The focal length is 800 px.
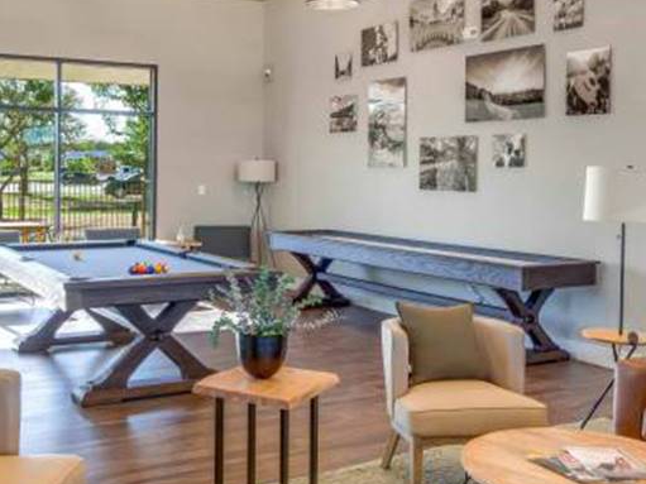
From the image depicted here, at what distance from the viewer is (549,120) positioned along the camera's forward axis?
267 inches

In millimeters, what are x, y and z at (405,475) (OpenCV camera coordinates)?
(384, 1118, 4011)

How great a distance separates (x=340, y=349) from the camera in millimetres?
6885

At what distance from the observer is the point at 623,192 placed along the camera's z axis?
4.73 meters

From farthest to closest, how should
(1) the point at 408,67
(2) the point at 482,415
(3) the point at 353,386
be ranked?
(1) the point at 408,67 > (3) the point at 353,386 > (2) the point at 482,415

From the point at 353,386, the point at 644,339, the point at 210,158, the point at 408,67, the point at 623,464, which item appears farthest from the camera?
the point at 210,158

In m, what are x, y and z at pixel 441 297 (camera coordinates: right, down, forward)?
(1.10, 0.51, 7.75)

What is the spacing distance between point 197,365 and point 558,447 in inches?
121

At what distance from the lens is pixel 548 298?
22.7 ft

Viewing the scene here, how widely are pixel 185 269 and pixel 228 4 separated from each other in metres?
5.80

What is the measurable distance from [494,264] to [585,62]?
176 centimetres

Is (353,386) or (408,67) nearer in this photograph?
(353,386)

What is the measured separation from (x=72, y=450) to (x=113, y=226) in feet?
19.6

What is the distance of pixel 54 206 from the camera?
9.48 m

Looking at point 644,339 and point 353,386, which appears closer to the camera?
point 644,339

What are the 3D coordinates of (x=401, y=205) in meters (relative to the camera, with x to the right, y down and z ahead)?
(0.80, -0.39, 8.41)

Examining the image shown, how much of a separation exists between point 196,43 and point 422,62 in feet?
11.5

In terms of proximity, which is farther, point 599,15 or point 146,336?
point 599,15

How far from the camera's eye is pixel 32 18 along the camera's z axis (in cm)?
898

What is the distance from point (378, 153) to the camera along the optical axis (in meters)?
8.64

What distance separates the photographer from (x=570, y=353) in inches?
267

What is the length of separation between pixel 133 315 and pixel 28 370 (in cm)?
118

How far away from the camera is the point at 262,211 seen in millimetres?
10742
